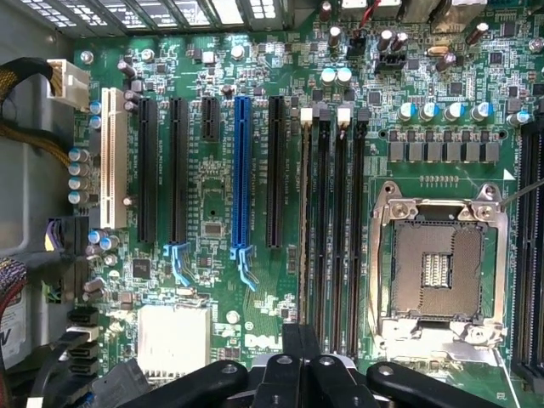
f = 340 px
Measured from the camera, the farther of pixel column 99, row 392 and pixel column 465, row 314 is pixel column 465, row 314.
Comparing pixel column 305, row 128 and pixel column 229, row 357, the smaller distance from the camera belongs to pixel column 305, row 128.
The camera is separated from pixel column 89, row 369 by 9 in.
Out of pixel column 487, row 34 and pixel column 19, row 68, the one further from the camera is pixel column 487, row 34.
